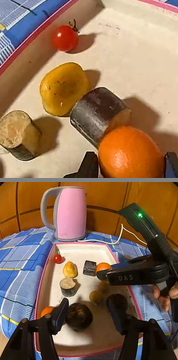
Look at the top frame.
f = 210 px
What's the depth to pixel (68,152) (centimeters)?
15.1 centimeters from the camera.
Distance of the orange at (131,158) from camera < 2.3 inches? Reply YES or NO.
NO
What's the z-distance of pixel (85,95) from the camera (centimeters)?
About 13.1 centimeters.
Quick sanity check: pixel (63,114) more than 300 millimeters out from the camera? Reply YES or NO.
NO
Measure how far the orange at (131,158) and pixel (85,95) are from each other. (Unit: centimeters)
Around 5.0 centimeters, point to point.
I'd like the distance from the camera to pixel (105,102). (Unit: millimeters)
125 millimeters, roughly.
